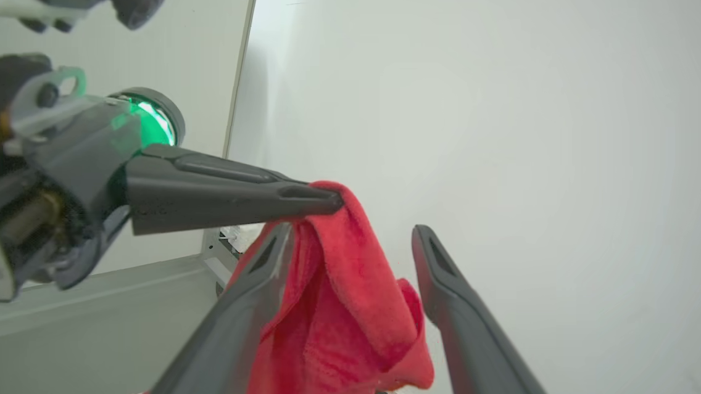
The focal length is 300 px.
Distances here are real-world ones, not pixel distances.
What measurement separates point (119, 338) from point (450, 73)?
2.772 ft

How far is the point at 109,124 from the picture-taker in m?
0.119

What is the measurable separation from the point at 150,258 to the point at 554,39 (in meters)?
0.928

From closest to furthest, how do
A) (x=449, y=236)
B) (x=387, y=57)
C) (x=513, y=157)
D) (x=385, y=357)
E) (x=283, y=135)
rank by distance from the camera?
(x=385, y=357) → (x=513, y=157) → (x=449, y=236) → (x=387, y=57) → (x=283, y=135)

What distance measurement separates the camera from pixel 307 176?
34.72 inches

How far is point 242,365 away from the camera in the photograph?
0.067 m

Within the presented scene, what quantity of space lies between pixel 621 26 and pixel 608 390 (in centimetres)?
54.3

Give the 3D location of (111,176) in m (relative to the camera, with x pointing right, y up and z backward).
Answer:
(-0.089, 0.008, -0.111)

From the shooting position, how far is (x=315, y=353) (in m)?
0.123

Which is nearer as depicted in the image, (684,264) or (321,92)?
(684,264)

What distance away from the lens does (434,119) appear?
60.9 cm

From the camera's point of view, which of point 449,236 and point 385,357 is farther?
point 449,236

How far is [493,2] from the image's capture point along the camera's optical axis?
520 mm

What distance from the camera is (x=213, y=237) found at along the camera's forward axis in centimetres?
86.6

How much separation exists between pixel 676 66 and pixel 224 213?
567 millimetres

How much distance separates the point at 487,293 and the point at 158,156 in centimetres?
57.4

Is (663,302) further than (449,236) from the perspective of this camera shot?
No

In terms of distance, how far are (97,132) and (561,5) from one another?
605 millimetres

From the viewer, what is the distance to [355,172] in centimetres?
75.9

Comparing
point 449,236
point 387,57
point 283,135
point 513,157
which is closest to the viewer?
point 513,157

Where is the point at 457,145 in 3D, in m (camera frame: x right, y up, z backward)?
(0.205, 0.100, -0.579)

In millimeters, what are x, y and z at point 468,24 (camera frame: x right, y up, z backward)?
(216, 317, -554)

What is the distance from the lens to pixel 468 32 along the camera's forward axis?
554 mm
